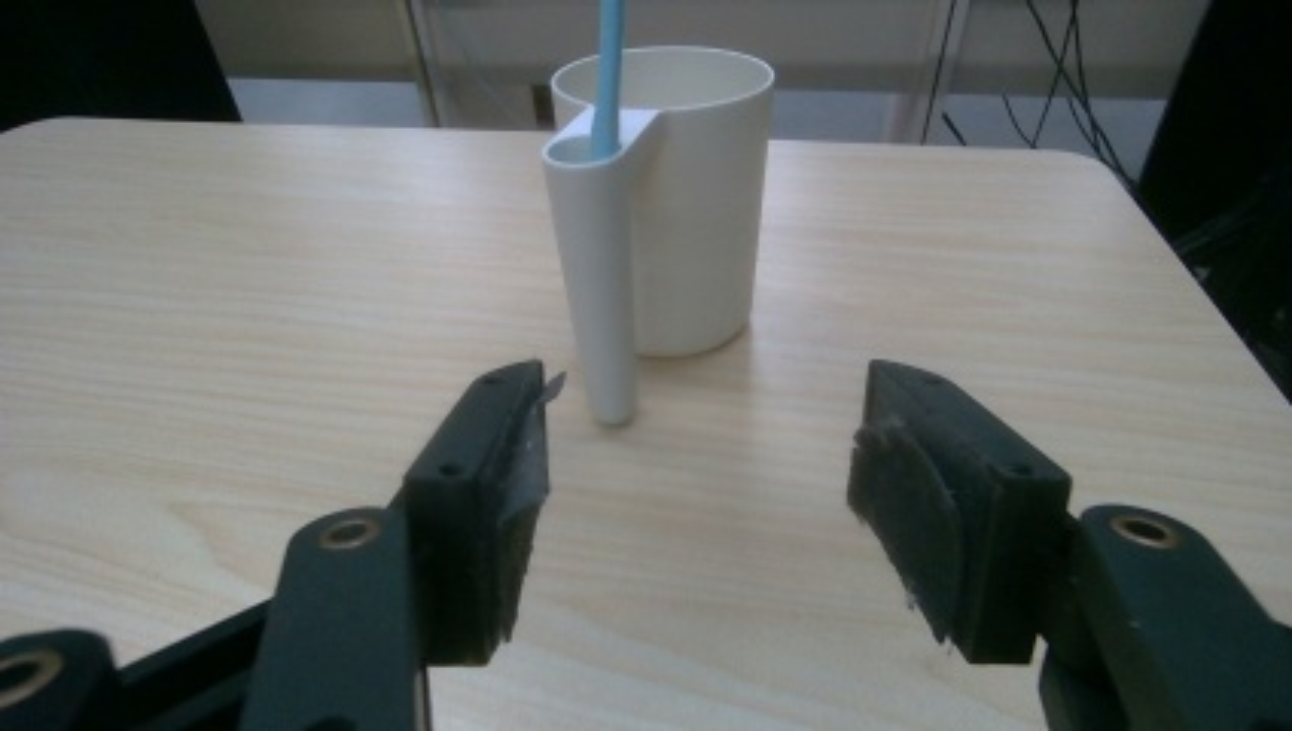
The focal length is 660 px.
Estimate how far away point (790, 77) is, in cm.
145.1
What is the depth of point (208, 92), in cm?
122.5
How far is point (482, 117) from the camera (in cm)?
173.0
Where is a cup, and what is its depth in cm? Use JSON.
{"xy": [656, 208], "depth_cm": 21.3}
